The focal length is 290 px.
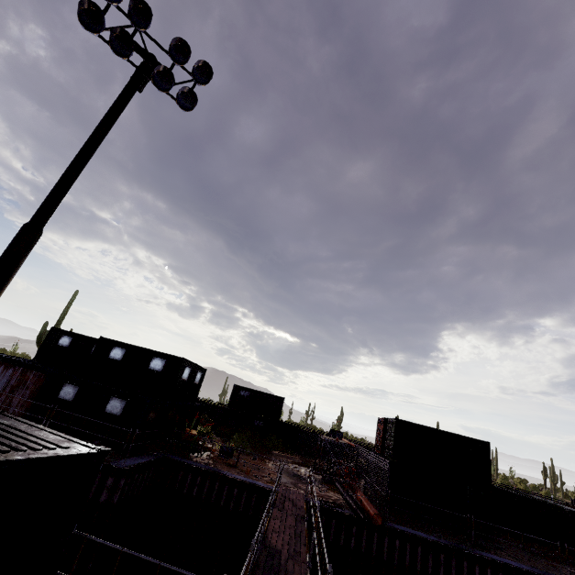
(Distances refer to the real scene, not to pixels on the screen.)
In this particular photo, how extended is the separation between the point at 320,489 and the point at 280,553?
1084 cm

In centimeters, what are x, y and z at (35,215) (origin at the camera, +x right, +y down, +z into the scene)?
(-503, -144, 583)

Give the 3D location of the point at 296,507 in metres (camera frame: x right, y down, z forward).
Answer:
(0.43, 9.79, 13.03)

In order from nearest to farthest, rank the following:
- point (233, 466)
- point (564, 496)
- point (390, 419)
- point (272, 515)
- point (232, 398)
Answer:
point (272, 515), point (233, 466), point (390, 419), point (232, 398), point (564, 496)

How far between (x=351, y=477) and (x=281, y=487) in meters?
7.47

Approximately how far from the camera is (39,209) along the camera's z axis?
588 cm

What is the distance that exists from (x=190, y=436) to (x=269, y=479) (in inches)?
208

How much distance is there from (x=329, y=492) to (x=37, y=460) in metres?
18.2

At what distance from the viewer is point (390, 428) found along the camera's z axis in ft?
70.9

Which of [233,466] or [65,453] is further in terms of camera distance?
[233,466]

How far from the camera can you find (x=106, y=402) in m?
15.4

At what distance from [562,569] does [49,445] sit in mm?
23673

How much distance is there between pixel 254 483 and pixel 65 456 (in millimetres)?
14360

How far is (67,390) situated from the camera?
15.7m

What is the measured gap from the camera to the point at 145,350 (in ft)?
62.1

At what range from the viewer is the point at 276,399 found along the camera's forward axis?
33.6 metres

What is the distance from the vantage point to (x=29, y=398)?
15.6m

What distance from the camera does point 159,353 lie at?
61.9 feet

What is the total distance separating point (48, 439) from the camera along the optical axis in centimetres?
389

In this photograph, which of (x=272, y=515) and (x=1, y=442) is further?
(x=272, y=515)

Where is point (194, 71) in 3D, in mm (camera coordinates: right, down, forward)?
(-2462, -5767, 7820)

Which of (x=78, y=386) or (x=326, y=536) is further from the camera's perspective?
(x=78, y=386)

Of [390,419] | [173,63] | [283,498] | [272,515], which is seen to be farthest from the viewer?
[390,419]
